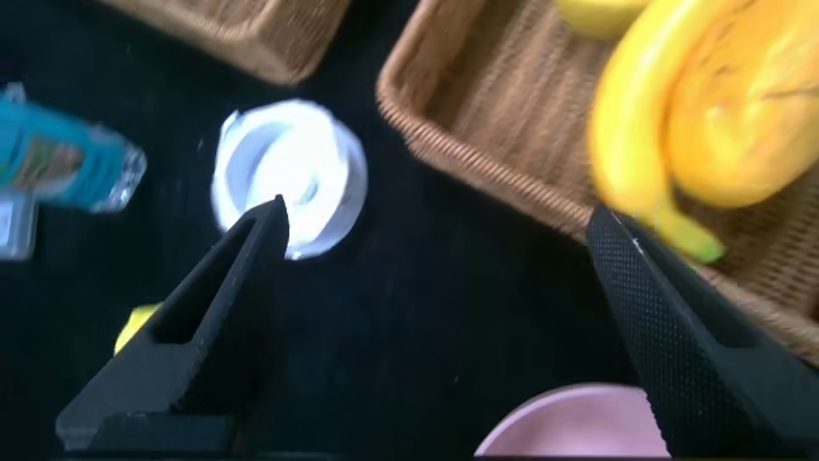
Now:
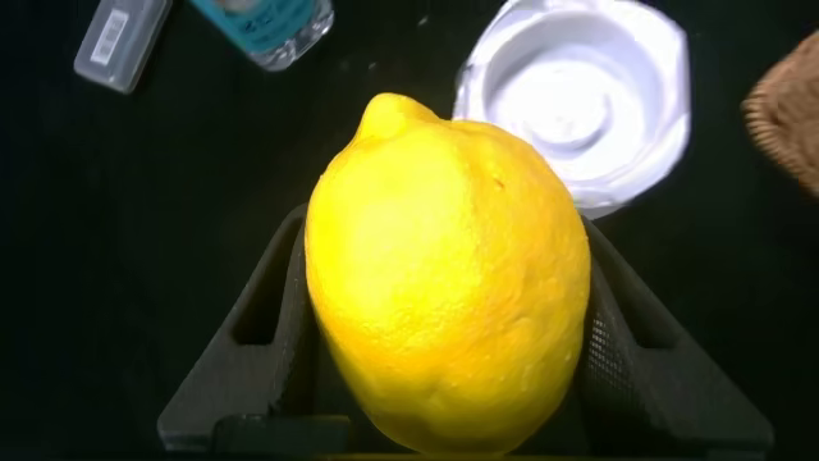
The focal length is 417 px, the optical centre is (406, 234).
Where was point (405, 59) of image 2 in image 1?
[198, 173]
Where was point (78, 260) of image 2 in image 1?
[31, 389]
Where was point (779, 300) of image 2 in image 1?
[464, 251]
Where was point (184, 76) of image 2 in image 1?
[64, 233]
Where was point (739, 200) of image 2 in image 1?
[422, 194]
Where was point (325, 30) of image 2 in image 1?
[143, 171]
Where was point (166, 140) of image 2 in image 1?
[65, 282]
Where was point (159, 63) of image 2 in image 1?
[44, 230]
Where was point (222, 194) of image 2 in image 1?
[111, 307]
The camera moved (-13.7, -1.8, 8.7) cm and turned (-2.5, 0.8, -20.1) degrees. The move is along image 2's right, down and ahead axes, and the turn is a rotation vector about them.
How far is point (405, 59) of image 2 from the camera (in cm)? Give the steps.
Match in image 1: (198, 173)
Lens distortion: small
Without the rotation = (198, 173) rotated by (2.5, -0.8, 20.1) degrees = (226, 84)
Parallax in x = 226 − 405 = -179 px
Pixels from centre = 226 − 406 = -180 px
Depth = (focal length × move right − pixels from centre × move ahead) / parallax = (417 × (-13.7) − (-180) × 8.7) / (-179) = (-5712.9 − (-1566)) / (-179) = -4146.9 / (-179) = 23.2 cm
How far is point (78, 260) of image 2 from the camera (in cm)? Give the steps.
Match in image 1: (31, 389)
Lens distortion: small
Without the rotation = (31, 389) rotated by (2.5, -0.8, 20.1) degrees = (-4, 232)
Parallax in x = -4 − 78 = -82 px
Pixels from centre = -4 − 406 = -410 px
Depth = (focal length × move right − pixels from centre × move ahead) / parallax = (417 × (-13.7) − (-410) × 8.7) / (-82) = (-5712.9 − (-3567)) / (-82) = -2145.9 / (-82) = 26.2 cm
